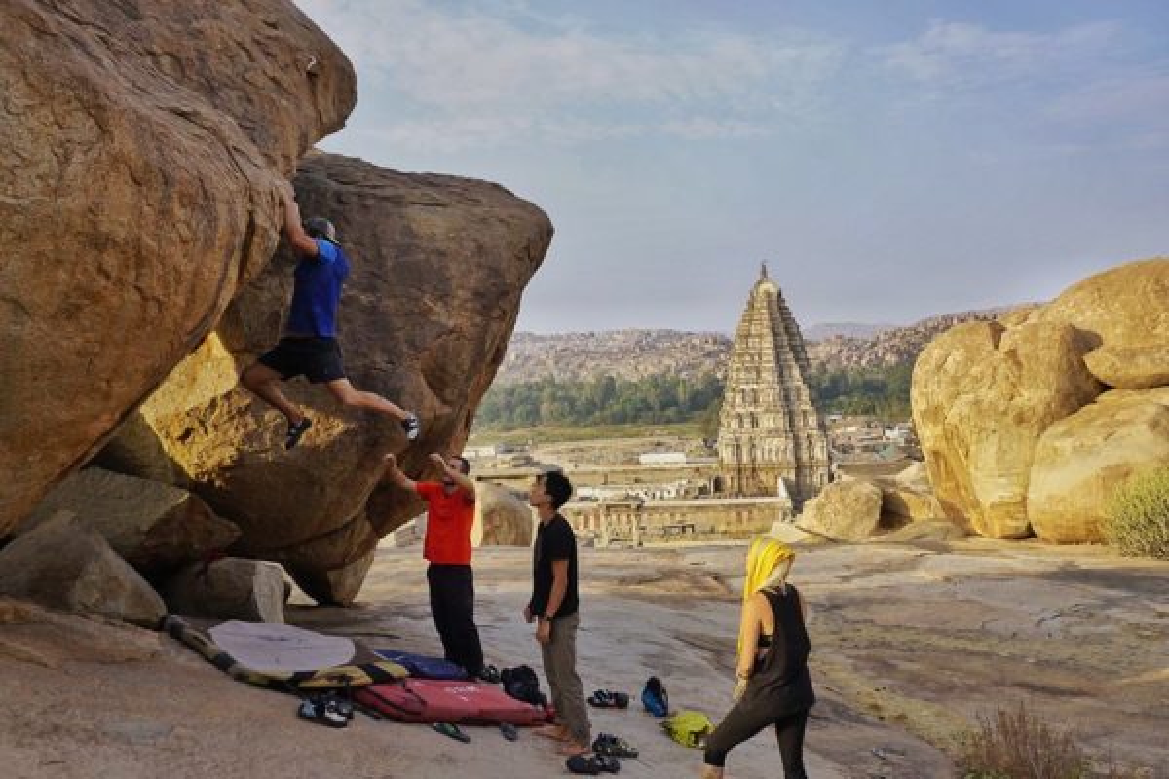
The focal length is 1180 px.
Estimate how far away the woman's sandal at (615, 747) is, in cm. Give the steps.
Opposite edges: (592, 743), (638, 752)
Physical size ~ 21.9 cm
Size in pixels = sqrt((638 - 592)**2 + (752 - 743)**2) = 47 px
Distance = focal length * physical size / size in pixels = 1180 * 21.9 / 47 = 549.8 cm
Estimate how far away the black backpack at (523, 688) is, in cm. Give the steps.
Opposite edges: (500, 670), (547, 704)
Physical size ~ 29.0 cm
Size in pixels = sqrt((547 - 500)**2 + (704 - 670)**2) = 58 px
Distance = focal length * physical size / size in pixels = 1180 * 29.0 / 58 = 590.0 cm
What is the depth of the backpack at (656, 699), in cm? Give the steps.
Opposite edges: (653, 675), (656, 717)
Physical size ~ 24.1 cm
Size in pixels = sqrt((656 - 653)**2 + (717 - 675)**2) = 42 px
Distance = focal length * physical size / size in pixels = 1180 * 24.1 / 42 = 677.1 cm
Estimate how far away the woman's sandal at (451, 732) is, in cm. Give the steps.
Opposite edges: (432, 724), (470, 740)
Physical size ~ 17.8 cm
Size in pixels = sqrt((470 - 432)**2 + (740 - 724)**2) = 41 px
Distance = focal length * physical size / size in pixels = 1180 * 17.8 / 41 = 512.3 cm
